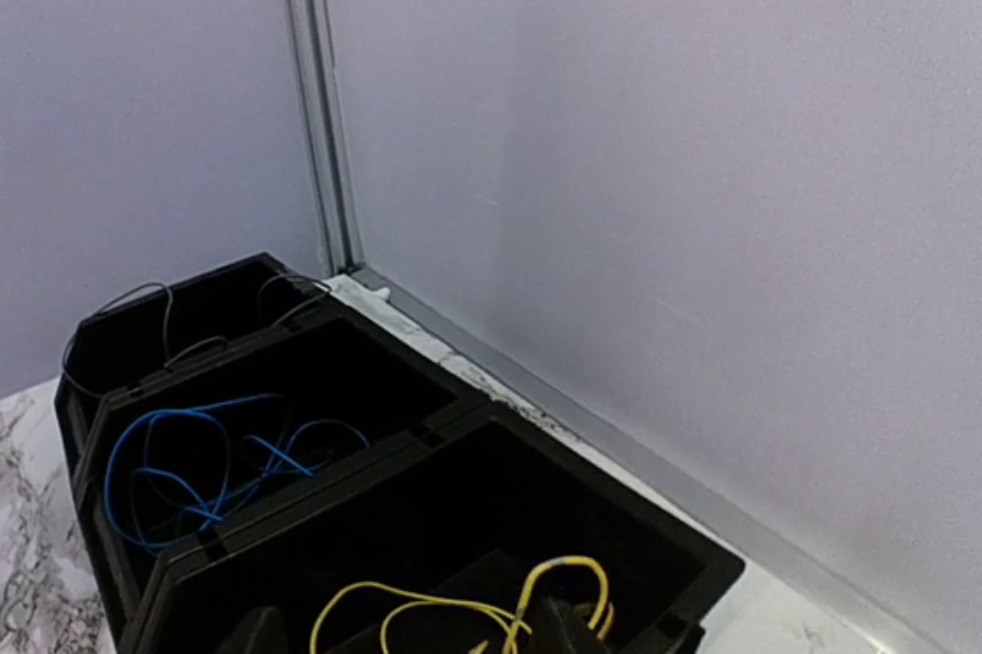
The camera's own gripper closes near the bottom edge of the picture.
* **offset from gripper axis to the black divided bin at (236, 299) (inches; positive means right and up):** [-5, -3]
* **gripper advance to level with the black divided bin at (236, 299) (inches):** 13
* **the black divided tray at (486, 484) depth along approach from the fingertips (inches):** 5
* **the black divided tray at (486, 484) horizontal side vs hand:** right
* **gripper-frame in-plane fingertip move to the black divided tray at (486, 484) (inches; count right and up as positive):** [1, -3]
